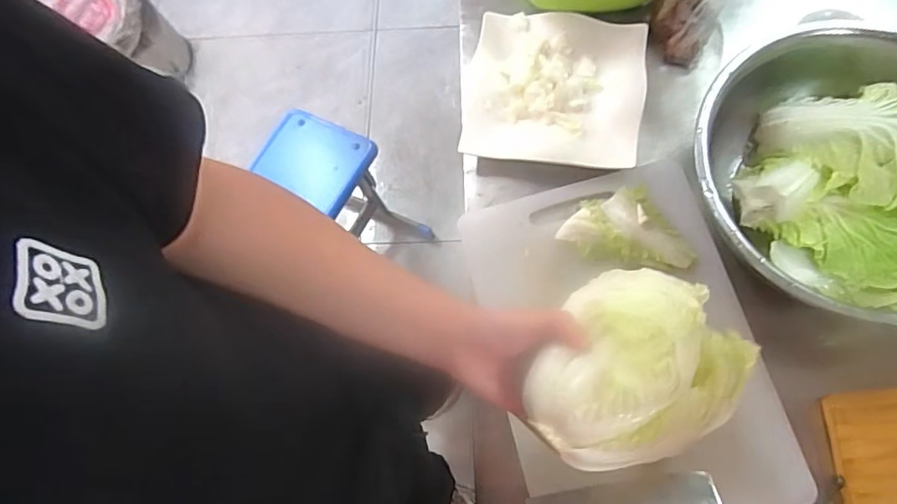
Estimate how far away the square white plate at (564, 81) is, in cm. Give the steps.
Edges: (461, 91), (646, 91)
True span ≈ 26.5 cm
Span in pixels = 646 - 461 = 185 px
Focal length ≈ 530 px
Depth = focal length · true span / span in pixels = 530 · 26.5 / 185 = 75.9 cm
